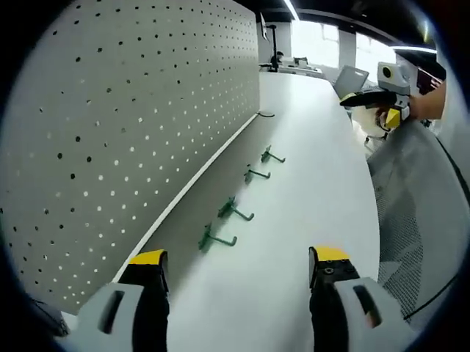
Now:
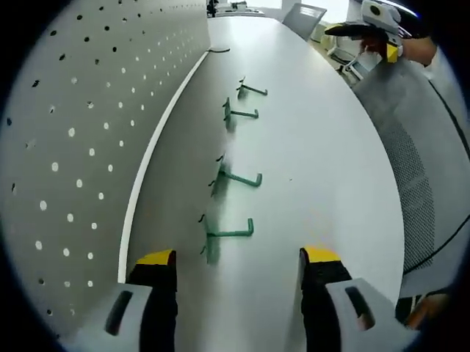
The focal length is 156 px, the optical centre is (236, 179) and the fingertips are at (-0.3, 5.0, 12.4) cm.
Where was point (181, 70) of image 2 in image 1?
[226, 131]
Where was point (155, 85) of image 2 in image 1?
[192, 142]
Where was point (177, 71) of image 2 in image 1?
[220, 131]
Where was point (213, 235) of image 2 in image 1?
[210, 237]
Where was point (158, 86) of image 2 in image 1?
[196, 144]
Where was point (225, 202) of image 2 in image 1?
[225, 223]
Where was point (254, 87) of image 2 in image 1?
[275, 155]
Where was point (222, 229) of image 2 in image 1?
[217, 236]
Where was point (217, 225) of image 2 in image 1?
[214, 233]
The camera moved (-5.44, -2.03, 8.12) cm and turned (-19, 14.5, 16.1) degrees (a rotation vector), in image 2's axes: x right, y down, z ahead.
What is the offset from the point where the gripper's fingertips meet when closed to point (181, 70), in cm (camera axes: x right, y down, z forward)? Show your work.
Same point in image 1: (226, 131)
Lens distortion: too large to triangulate
Depth ≈ 20.3 cm
Right of the camera ≈ -9.3 cm
Down from the camera ≈ -18.3 cm
Offset = (right, down, depth) − fingertips = (-9.3, -18.3, 20.3) − (-0.3, 5.0, 12.4) = (-9.0, -23.3, 7.9) cm
Between the fingers? no
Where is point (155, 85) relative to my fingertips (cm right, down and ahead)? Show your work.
Same point in image 1: (192, 142)
Lens distortion: too large to triangulate
Depth ≈ 14.5 cm
Right of the camera ≈ -9.9 cm
Down from the camera ≈ -11.5 cm
Offset = (right, down, depth) − fingertips = (-9.9, -11.5, 14.5) − (-0.3, 5.0, 12.4) = (-9.6, -16.5, 2.1) cm
Between the fingers? no
